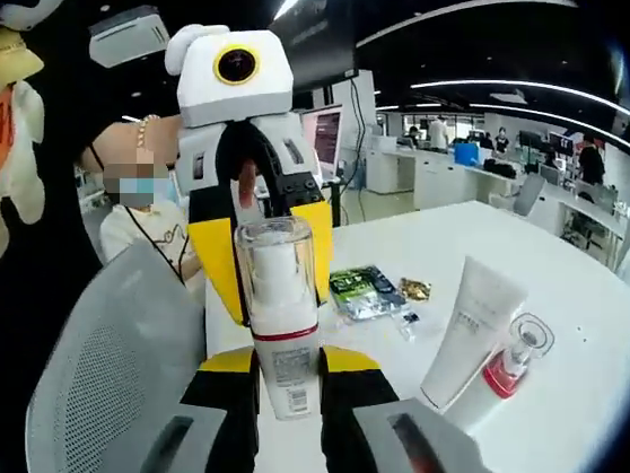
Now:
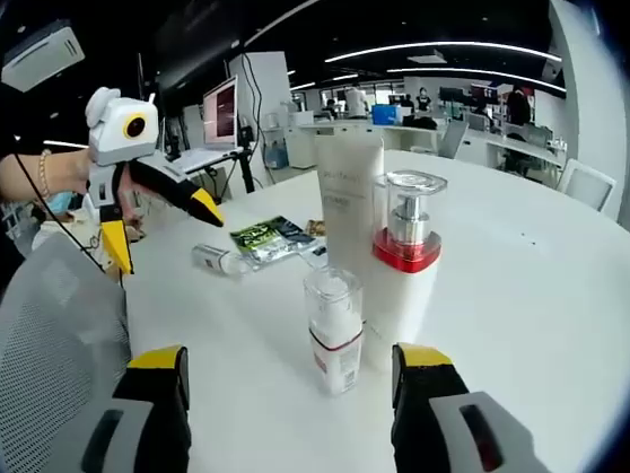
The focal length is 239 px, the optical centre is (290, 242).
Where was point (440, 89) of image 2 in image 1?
[520, 133]
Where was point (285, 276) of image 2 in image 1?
[377, 338]
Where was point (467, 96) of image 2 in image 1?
[544, 143]
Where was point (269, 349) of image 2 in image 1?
hidden
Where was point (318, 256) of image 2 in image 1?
[409, 324]
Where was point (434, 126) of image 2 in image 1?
[513, 175]
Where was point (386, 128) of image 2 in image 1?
[467, 169]
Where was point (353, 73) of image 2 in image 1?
[437, 102]
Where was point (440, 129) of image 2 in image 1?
[518, 178]
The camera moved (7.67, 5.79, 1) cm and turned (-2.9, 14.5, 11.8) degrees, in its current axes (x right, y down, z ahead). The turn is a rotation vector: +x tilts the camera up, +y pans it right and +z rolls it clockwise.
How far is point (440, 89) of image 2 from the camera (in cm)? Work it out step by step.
Same point in image 1: (520, 133)
Lens distortion: too large to triangulate
Depth by eye: about 369.6 cm
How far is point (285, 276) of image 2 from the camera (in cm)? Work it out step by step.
Same point in image 1: (377, 338)
Lens distortion: too large to triangulate
Depth by eye: about 33.9 cm
